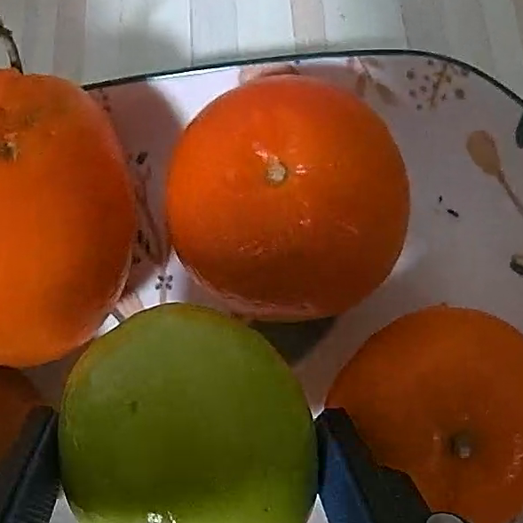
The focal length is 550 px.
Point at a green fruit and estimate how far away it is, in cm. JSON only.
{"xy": [187, 426], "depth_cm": 9.2}
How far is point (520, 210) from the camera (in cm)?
14.1
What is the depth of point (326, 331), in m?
0.164
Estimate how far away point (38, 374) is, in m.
0.154
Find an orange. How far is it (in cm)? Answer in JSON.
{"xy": [286, 186], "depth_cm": 12.0}
